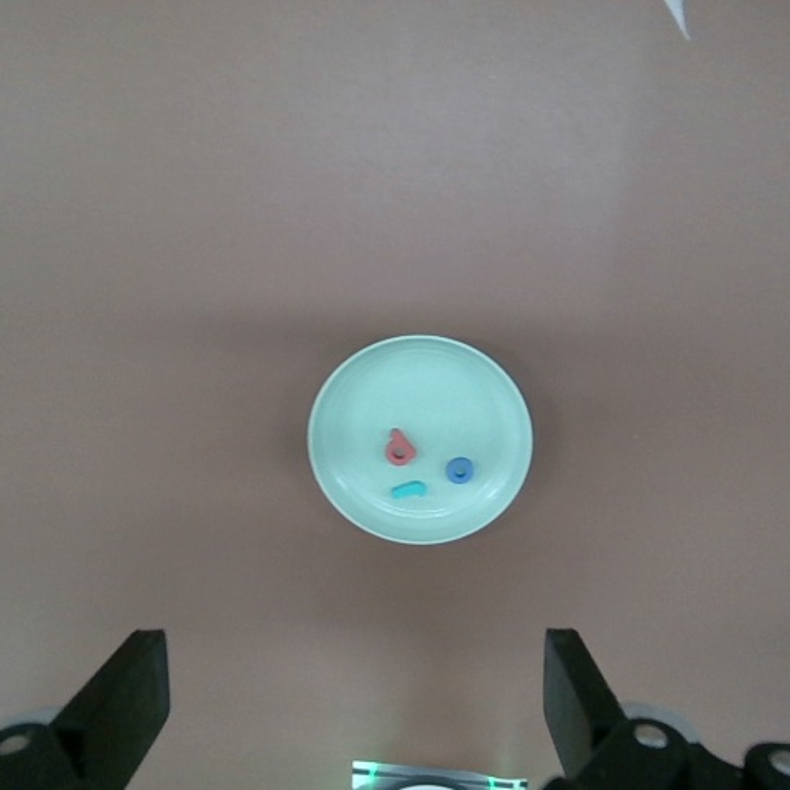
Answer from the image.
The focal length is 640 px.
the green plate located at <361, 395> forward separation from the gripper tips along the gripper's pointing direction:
41.9 centimeters.
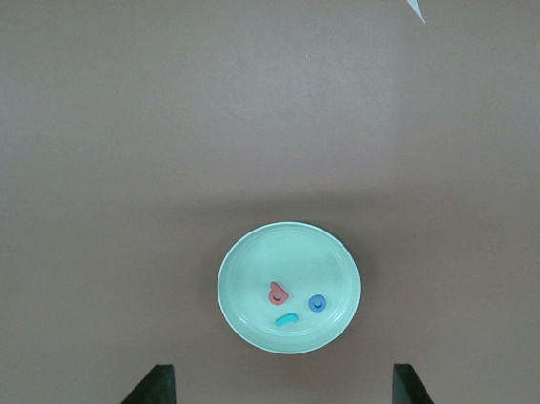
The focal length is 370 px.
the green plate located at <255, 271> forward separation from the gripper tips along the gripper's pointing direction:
36.3 centimeters.
